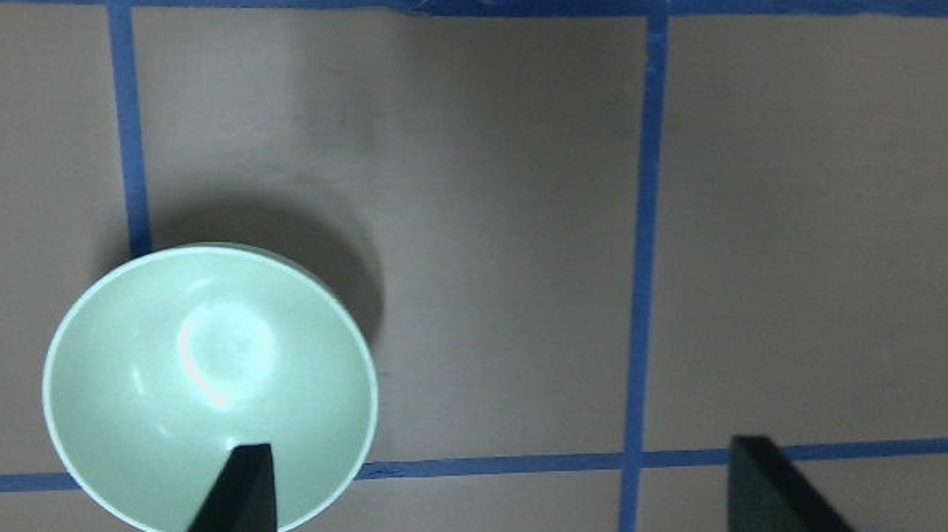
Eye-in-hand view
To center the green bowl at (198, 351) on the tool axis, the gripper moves 13 cm to the left and 4 cm down.
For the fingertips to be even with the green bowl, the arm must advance 19 cm.
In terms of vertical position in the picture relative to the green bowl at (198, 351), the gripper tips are further down.
